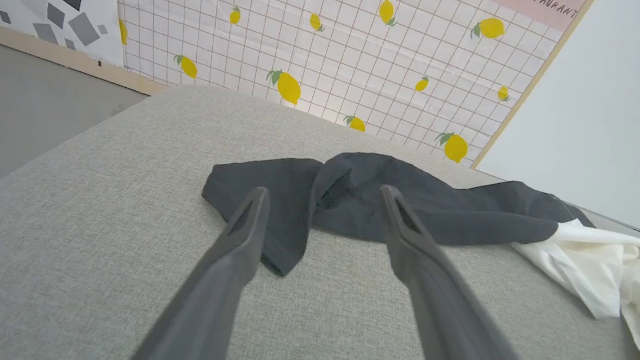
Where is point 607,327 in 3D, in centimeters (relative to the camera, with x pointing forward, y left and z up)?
(25.8, -26.3, -13.5)

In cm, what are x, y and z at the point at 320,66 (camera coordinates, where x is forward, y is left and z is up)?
(89.0, 0.0, 34.9)

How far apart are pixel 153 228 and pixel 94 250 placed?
0.124 ft

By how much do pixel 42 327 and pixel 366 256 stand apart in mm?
209

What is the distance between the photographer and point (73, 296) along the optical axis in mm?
158

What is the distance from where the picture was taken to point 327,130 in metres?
0.415

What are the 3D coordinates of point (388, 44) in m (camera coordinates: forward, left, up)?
(0.831, -0.196, 0.390)

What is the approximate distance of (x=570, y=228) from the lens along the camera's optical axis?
0.302 meters

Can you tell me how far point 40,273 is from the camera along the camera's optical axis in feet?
0.529

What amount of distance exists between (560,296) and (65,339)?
0.382m

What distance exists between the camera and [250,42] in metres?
0.875

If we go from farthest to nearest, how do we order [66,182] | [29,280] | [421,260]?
[66,182] → [29,280] → [421,260]

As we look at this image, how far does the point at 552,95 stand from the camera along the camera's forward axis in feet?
3.330

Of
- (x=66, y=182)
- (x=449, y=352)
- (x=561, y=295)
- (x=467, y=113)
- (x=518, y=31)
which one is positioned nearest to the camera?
(x=449, y=352)

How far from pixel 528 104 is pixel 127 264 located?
1.263 metres

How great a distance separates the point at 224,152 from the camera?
30.5 centimetres

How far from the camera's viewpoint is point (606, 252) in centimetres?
29.4

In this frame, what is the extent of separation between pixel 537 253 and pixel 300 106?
0.793m

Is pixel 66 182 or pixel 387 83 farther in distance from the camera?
pixel 387 83

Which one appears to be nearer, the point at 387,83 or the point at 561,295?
the point at 561,295

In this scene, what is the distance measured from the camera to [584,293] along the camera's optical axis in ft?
0.897

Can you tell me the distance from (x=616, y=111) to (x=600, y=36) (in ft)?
0.968

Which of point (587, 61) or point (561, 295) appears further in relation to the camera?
point (587, 61)
